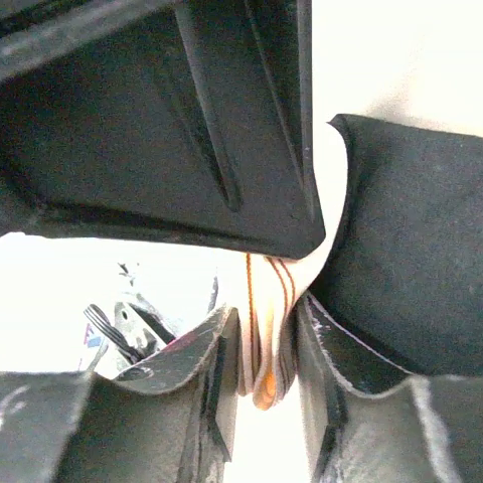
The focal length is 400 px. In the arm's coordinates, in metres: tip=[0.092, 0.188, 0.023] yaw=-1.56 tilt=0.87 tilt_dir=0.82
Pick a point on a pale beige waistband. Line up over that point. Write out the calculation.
Pale beige waistband: at (272, 347)
Going straight down, the gripper lands at: (297, 284)
Error right in the image ~ 0.019 m, ignoring height (the point only appears left of the landing spot because of the viewpoint)
Error up in the image ~ -0.003 m
Image right, in the arm's axes = (cos(yaw), sin(yaw)) = (cos(-1.56), sin(-1.56)) = (0.011, -1.000)
Image up, in the arm's axes = (-sin(yaw), cos(yaw)) = (1.000, 0.011)
Move = error right * image right + error up * image up = 0.019 * (0.011, -1.000) + (-0.003) * (1.000, 0.011) = (-0.003, -0.019) m
Goal = tip + move = (0.092, 0.188) + (-0.003, -0.019) = (0.089, 0.169) m
Length of the move = sqrt((-0.003)**2 + (-0.019)**2) = 0.019 m
Already lined up (within 0.02 m)? 0.019 < 0.02, so yes
